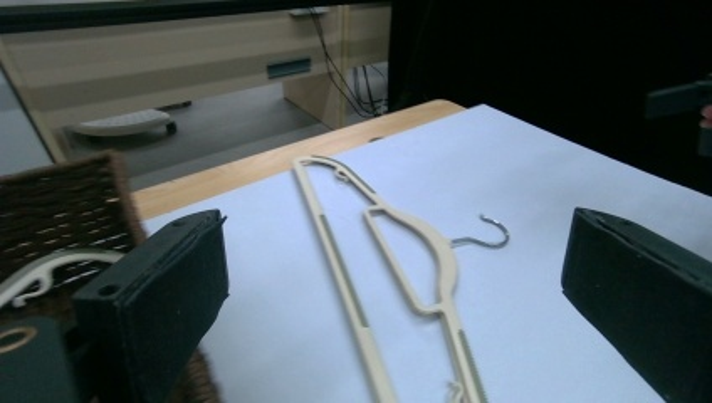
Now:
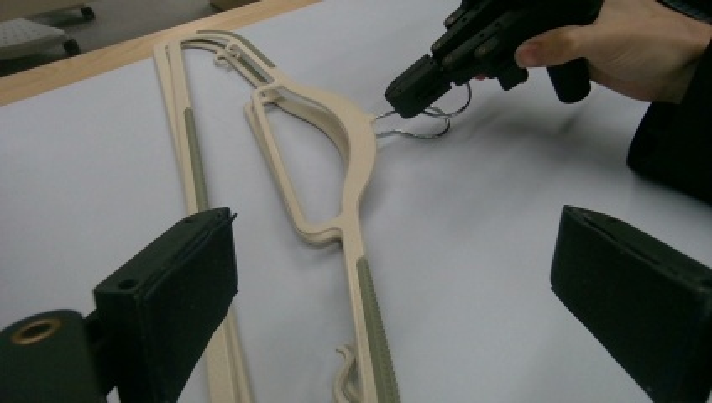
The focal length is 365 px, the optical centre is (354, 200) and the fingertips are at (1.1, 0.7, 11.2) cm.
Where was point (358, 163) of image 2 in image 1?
[446, 269]
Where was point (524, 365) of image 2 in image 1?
out of view
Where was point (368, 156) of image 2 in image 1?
[452, 265]
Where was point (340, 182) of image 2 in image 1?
[435, 278]
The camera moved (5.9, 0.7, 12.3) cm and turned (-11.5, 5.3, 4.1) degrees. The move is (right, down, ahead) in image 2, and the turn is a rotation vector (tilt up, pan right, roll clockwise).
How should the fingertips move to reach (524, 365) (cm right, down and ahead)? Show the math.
Same point in image 1: out of view, so can't triangulate
Depth by eye ≈ 17.2 cm
Right of the camera ≈ 8.1 cm
Down from the camera ≈ 7.9 cm
From the fingertips = (right, down, depth) − fingertips = (8.1, 7.9, 17.2) − (1.1, 0.7, 11.2) = (7.0, 7.2, 6.0) cm
If I closed now, would that point be between the fingertips? no
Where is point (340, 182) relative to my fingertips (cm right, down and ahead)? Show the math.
Same point in image 1: (435, 278)
Lens distortion: small
With the camera's turn undone = (435, 278) rotated by (11.5, -5.3, -4.1) degrees = (401, 198)
Shift in x = 401 − 340 = 61 px
Pixels from centre = 401 − 354 = 47 px
Depth = (focal length × move right − pixels from centre × move ahead) / shift = (365 × 5.9 − 47 × 12.3) / 61 = (2153.5 − 578.1) / 61 = 1575.4 / 61 = 25.8 cm
Right of the camera = (x − centre x) × depth / focal length = (340 − 354) × 25.8 / 365 = -1.0 cm
Down from the camera = (y − centre y) × depth / focal length = (182 − 200) × 25.8 / 365 = -1.3 cm
From the fingertips = (right, down, depth) − fingertips = (-1.0, -1.3, 25.8) − (1.1, 0.7, 11.2) = (-2.1, -2.0, 14.6) cm
If I closed now, would that point be between the fingertips? no
